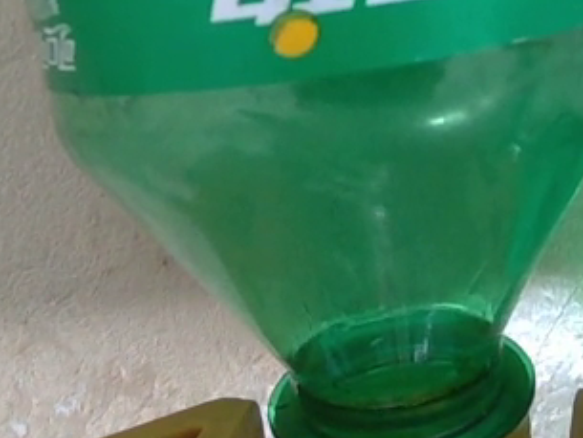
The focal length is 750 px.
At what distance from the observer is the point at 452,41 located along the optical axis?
0.054m

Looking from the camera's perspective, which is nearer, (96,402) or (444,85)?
(444,85)

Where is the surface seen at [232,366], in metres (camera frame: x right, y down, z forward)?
(-0.009, 0.024, 0.130)

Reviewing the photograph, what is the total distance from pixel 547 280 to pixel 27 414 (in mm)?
90

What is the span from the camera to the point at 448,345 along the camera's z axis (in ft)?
0.252

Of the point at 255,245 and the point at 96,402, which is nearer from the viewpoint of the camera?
the point at 255,245

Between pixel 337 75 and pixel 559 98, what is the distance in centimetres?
2.0

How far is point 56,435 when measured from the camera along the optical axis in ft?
0.451

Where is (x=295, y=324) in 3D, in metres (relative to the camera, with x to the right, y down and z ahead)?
(0.001, 0.010, 0.076)

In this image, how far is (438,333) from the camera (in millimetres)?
76

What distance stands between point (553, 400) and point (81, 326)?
8.0cm

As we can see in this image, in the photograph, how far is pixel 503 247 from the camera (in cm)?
7.0

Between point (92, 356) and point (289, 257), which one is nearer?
point (289, 257)

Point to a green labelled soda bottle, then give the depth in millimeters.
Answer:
[356, 81], 55 millimeters

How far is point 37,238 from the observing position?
12.6 cm

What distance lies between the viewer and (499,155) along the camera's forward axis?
0.062 m

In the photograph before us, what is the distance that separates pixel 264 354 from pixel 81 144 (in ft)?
0.227

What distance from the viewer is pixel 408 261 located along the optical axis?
0.068 meters
